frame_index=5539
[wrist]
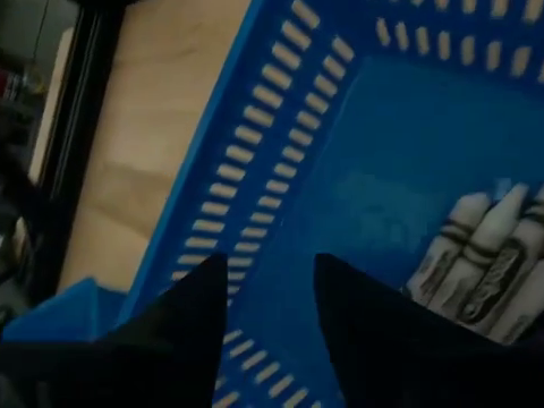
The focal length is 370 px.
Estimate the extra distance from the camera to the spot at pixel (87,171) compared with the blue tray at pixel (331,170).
It's 17.7 cm farther away.
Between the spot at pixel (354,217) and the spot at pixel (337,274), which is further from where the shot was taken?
I think the spot at pixel (354,217).
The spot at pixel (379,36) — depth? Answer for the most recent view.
Around 13.6 cm.
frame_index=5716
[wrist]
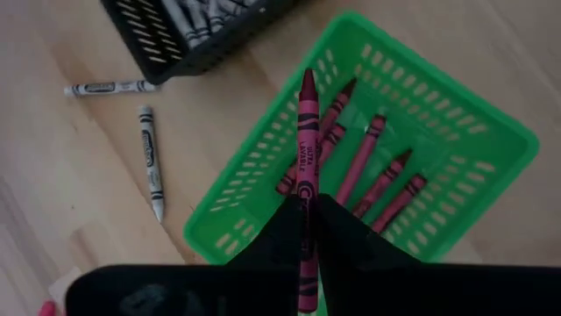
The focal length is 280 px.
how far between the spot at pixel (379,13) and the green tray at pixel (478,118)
About 9.8 cm, straight-line.
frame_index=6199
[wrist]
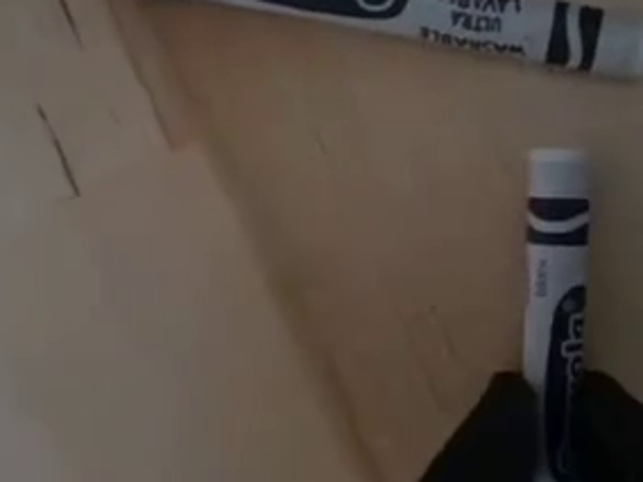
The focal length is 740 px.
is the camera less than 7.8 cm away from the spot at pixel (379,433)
no
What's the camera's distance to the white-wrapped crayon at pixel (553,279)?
Close to 8.9 cm.
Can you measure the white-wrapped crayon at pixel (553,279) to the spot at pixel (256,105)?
Roughly 4.5 cm.
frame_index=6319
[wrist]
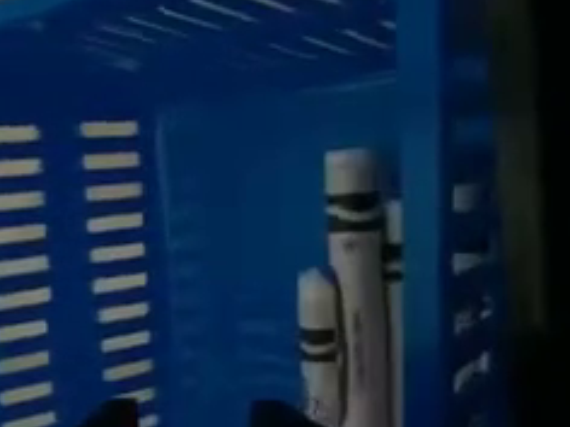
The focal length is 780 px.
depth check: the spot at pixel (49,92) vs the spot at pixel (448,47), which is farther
The spot at pixel (49,92) is further.
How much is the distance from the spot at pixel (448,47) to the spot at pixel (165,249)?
11.2 cm or so.
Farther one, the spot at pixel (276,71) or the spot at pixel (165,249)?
The spot at pixel (165,249), it's more distant.
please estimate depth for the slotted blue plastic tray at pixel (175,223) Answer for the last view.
It's 18.4 cm away.
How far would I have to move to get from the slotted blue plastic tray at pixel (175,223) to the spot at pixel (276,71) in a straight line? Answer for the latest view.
Looks like 4.9 cm.
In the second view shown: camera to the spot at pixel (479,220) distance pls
Roughly 18.4 cm from the viewpoint.
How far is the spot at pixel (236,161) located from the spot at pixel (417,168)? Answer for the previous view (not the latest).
I get 2.4 cm.
